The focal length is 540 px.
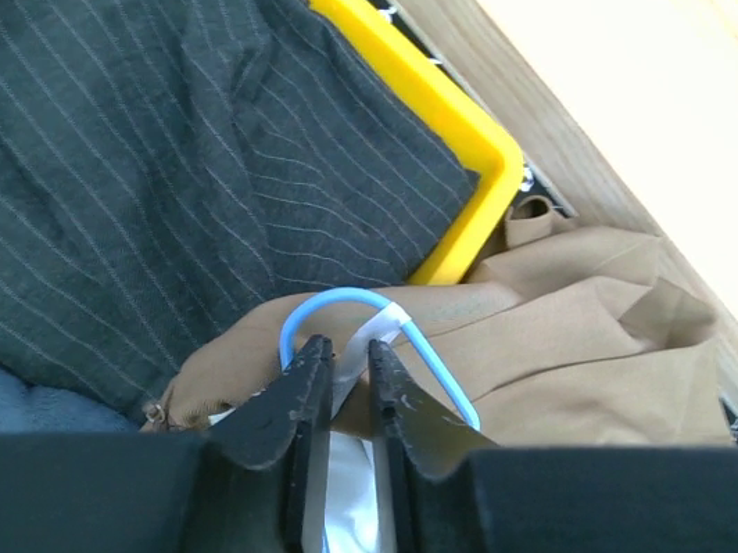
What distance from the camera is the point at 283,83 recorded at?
26.5cm

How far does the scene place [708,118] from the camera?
43.1 cm

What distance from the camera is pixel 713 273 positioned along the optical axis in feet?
1.080

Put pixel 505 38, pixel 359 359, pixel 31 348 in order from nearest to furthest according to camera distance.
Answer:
pixel 359 359
pixel 31 348
pixel 505 38

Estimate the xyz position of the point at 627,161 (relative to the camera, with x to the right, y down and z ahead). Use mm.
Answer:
(152, -68, 320)

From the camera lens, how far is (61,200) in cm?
20.7

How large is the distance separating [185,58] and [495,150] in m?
0.150

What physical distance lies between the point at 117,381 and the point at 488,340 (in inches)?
6.10

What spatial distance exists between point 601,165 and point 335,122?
16.1 centimetres

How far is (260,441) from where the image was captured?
7.9 centimetres

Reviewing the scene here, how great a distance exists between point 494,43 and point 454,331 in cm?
18.2

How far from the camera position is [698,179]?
0.413 metres

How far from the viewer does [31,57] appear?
0.696 ft

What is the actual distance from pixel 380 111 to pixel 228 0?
0.086 meters

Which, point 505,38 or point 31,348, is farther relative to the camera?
point 505,38

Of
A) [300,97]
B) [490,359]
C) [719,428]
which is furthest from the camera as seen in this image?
[719,428]

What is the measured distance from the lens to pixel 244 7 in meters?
0.246

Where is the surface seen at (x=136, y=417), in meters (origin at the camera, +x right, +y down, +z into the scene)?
(-0.093, 0.056, 0.212)

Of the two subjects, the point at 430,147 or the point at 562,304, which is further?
the point at 430,147

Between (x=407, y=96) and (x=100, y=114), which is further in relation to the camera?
(x=407, y=96)

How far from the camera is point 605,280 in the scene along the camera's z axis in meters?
0.277

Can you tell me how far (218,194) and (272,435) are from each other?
150mm

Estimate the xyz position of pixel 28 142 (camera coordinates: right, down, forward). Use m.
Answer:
(-0.133, -0.052, 0.207)
